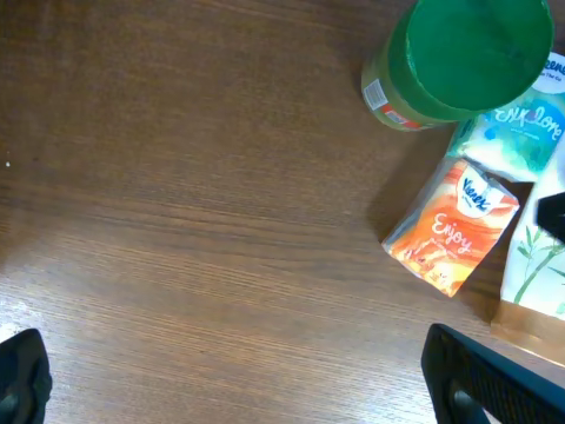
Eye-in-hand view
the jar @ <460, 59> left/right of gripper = right
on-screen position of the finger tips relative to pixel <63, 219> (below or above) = below
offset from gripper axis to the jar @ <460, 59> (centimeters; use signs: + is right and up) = (10.5, 5.9)
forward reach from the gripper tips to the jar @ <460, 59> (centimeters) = 12.1
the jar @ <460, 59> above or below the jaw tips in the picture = above
